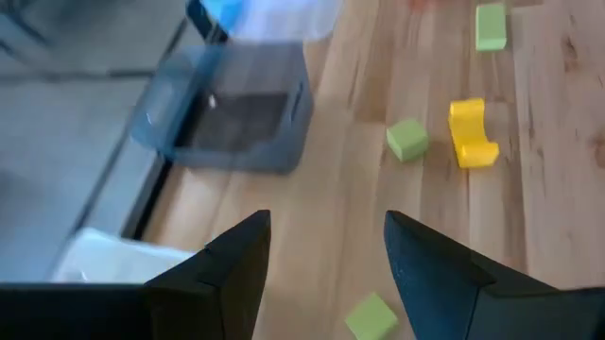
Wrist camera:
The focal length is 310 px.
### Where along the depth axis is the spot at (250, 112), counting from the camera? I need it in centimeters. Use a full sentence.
The spot at (250, 112) has a depth from the camera of 42.4 cm.

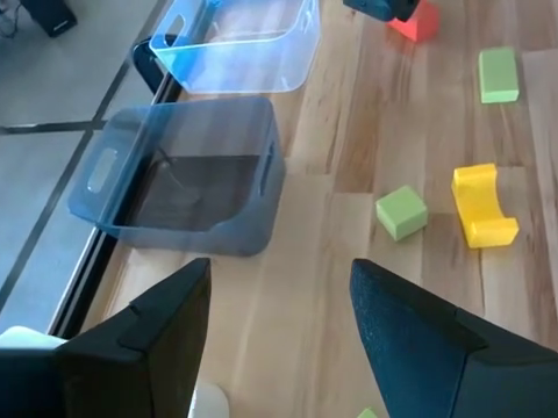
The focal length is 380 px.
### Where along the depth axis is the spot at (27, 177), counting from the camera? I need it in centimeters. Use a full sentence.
The spot at (27, 177) has a depth from the camera of 219.7 cm.

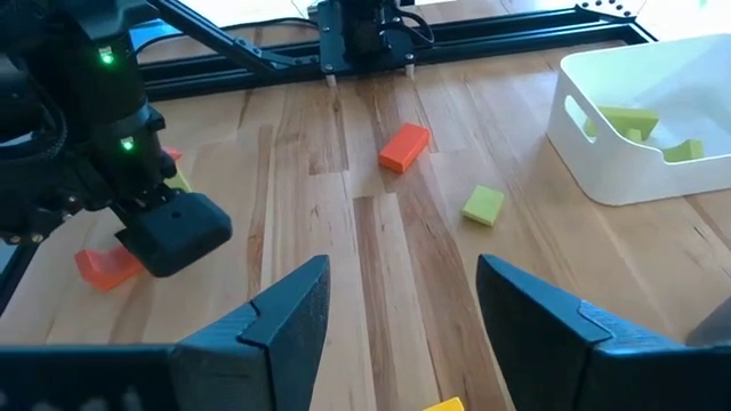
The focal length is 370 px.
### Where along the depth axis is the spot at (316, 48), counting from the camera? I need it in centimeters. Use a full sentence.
The spot at (316, 48) has a depth from the camera of 54.0 cm.

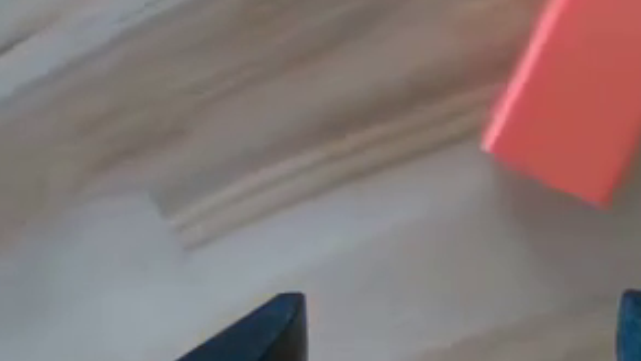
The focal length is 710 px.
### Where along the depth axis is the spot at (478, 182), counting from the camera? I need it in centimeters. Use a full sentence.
The spot at (478, 182) has a depth from the camera of 18.3 cm.

